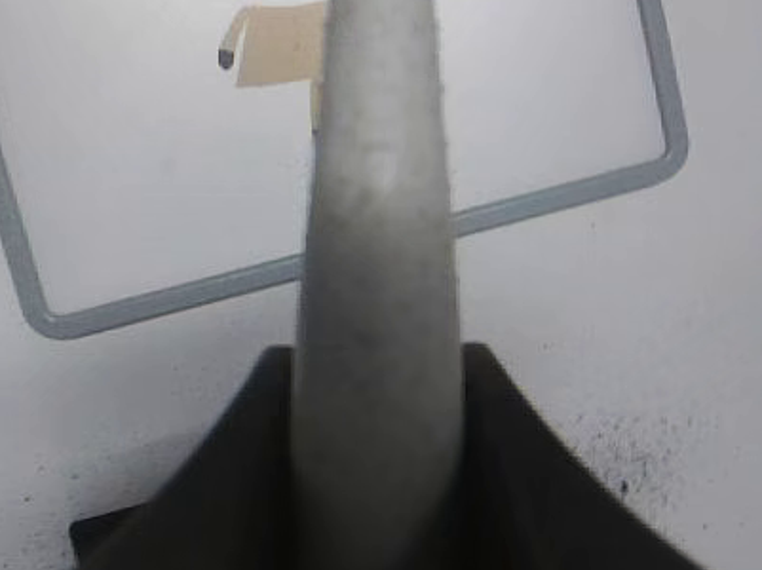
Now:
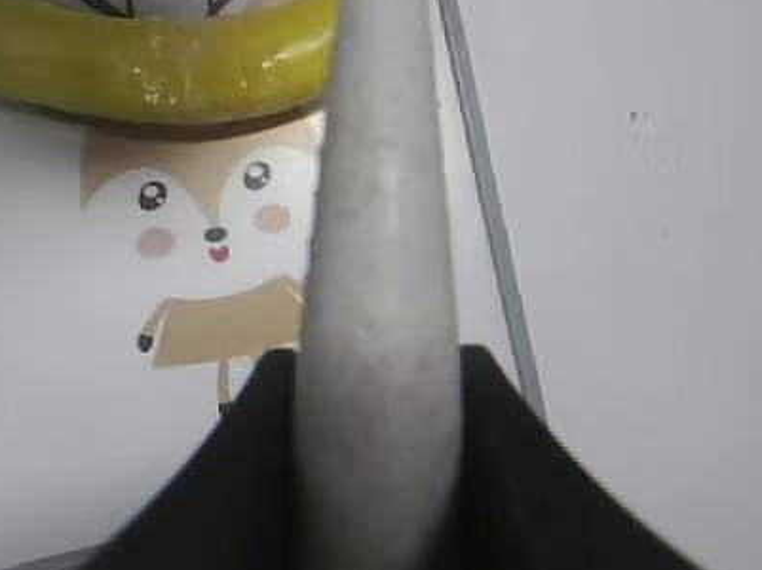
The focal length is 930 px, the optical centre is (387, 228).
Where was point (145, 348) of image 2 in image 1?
[226, 65]
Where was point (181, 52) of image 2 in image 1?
out of view
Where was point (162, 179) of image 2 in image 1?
out of view
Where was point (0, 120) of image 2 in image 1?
out of view
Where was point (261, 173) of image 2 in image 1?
out of view
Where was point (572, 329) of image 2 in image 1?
[724, 36]
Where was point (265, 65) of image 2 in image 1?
out of view
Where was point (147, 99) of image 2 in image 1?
out of view
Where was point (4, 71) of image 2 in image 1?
out of view
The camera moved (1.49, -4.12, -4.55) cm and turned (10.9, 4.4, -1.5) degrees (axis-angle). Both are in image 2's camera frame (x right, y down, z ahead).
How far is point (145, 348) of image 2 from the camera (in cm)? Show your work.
Same point in image 1: (226, 65)
Lens distortion: small
With the camera's turn undone = (226, 65) rotated by (-10.9, -4.4, 1.5) degrees = (156, 237)
Parallax in y = 237 - 348 = -111 px
Pixels from centre = 237 - 228 = 9 px
Depth = (focal length × move down - pixels from centre × move ahead) / parallax = (930 × (-4.12) - 9 × (-4.55)) / (-111) = (-3831.6 - (-40.95)) / (-111) = -3790.65 / (-111) = 34.1 cm
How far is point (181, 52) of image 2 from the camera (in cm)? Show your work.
Same point in image 1: out of view, so can't triangulate
Depth by eye ≈ 32.2 cm
